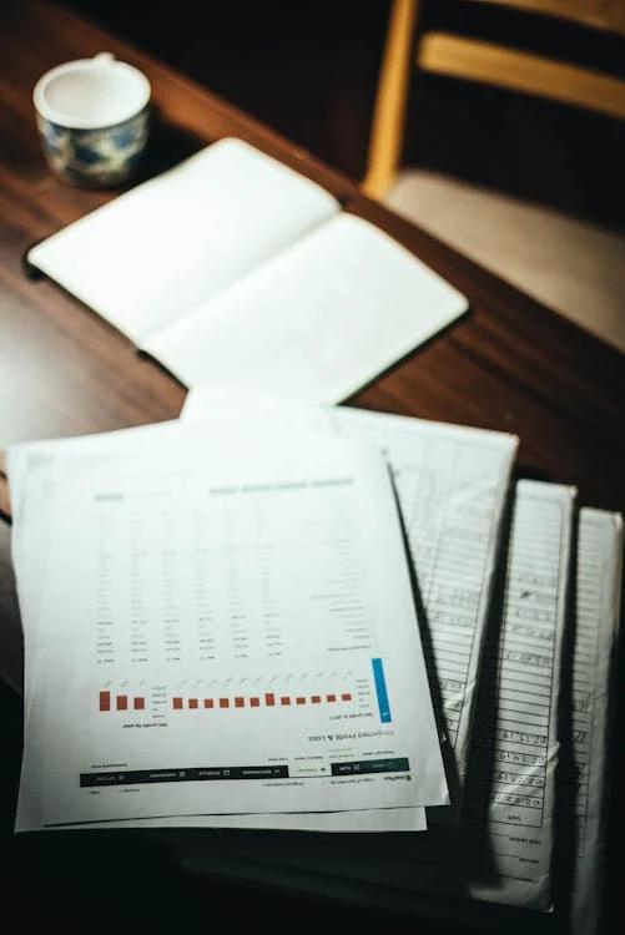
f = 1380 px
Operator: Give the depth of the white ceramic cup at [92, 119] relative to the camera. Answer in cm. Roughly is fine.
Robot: approx. 90 cm
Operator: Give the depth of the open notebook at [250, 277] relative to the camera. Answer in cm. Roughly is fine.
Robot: approx. 86 cm
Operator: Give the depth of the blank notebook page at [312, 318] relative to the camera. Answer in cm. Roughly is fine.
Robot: approx. 84 cm
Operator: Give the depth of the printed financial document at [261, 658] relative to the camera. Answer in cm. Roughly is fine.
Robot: approx. 69 cm
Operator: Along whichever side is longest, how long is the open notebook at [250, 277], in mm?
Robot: approx. 258 mm
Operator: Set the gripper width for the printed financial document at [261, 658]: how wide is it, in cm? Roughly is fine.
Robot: approx. 19 cm
